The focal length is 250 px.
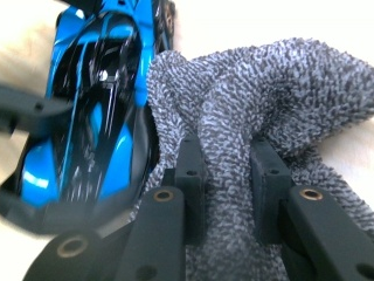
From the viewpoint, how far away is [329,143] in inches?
4.48

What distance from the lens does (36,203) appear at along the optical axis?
106 mm

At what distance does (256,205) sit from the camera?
7.2cm

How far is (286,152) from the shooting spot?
3.60 inches

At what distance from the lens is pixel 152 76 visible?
0.105 m

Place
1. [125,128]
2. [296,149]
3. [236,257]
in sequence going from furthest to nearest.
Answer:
[125,128]
[296,149]
[236,257]

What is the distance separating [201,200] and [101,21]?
12.6 cm

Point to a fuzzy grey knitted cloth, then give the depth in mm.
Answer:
(256,117), 86 mm

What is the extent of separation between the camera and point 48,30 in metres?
0.193

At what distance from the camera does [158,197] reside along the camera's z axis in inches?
2.51

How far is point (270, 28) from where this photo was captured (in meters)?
0.143

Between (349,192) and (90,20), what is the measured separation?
0.157 metres

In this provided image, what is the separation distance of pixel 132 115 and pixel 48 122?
0.032m

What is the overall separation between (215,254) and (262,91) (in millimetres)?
54

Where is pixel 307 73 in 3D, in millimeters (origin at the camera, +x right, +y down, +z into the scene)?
(40, -23, 83)

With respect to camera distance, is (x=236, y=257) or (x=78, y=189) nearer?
(x=236, y=257)

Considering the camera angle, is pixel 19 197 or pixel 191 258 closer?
pixel 191 258

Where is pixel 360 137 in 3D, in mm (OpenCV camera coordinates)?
(79, -1, 111)
